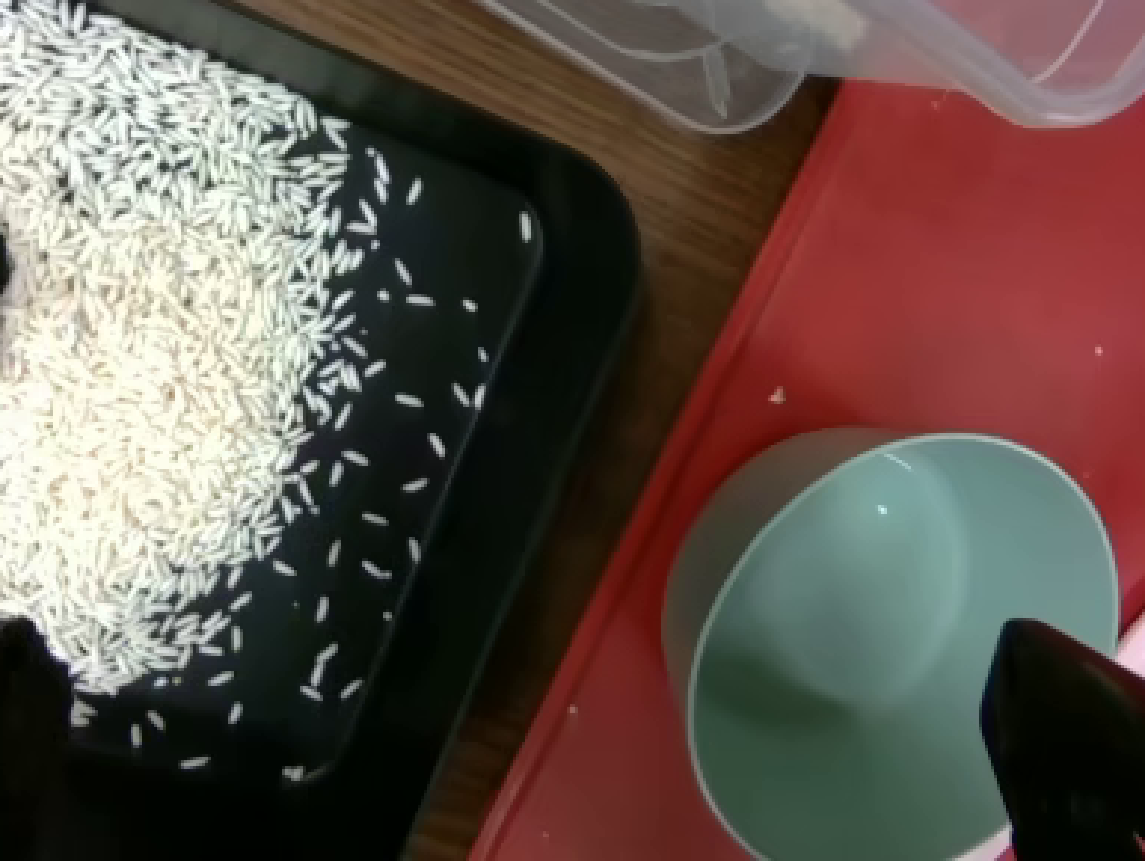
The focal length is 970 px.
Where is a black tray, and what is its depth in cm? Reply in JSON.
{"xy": [556, 292], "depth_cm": 23.5}
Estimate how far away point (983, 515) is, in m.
0.27
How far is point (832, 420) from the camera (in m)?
0.27
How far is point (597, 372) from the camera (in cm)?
21.1
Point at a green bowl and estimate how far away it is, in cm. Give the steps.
Position in the image: (876, 544)
Opposite edges: (665, 644), (1113, 644)
Size in pixels = 1113 - 665 = 448 px
Real size ≈ 11.7 cm
Depth = focal length × real size / size in pixels = 970 × 11.7 / 448 = 25.3 cm
